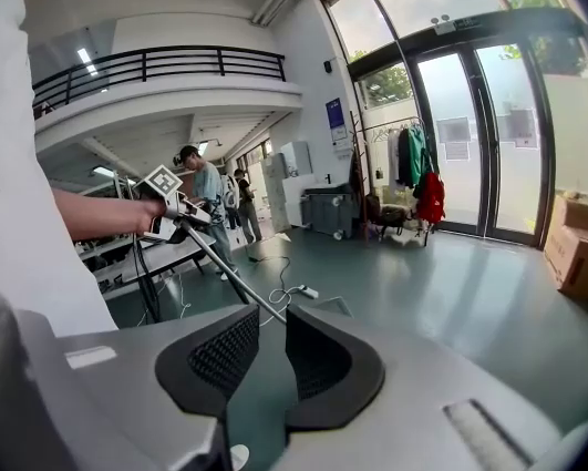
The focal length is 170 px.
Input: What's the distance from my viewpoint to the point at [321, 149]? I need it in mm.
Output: Roughly 2786 mm from the viewpoint.
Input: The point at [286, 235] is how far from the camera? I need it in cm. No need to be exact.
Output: 300 cm from the camera.
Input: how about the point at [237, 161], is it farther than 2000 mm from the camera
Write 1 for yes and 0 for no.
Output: 1
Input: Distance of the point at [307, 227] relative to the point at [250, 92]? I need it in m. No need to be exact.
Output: About 2.51 m.
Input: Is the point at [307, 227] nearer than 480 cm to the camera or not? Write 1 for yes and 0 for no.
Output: 1
